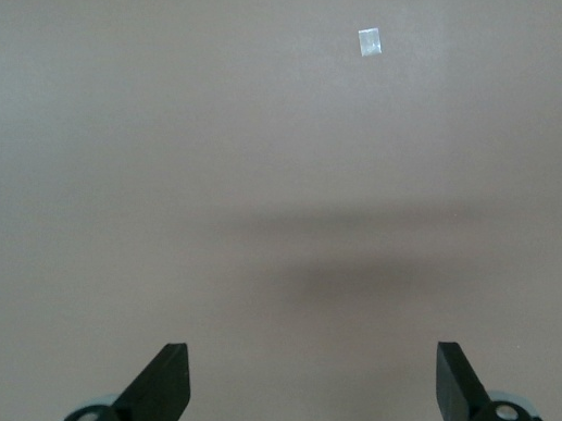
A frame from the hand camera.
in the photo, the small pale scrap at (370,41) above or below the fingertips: above
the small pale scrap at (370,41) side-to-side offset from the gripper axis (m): 0.046 to the right
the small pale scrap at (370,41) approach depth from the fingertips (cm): 35.7
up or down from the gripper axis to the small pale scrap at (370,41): up
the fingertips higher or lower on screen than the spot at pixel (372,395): higher
